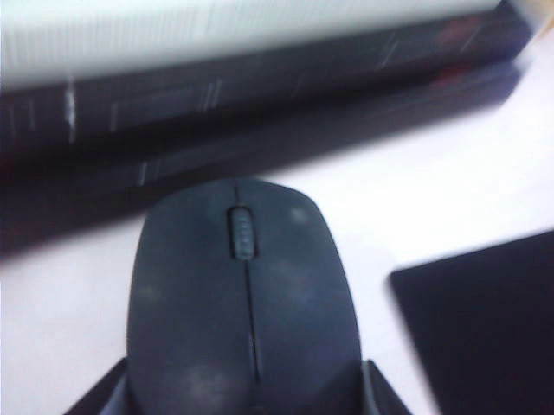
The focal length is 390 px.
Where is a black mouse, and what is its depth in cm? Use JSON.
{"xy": [243, 328], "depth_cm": 9.3}
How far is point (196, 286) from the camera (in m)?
0.098
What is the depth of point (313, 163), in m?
0.195
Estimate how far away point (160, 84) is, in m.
0.136
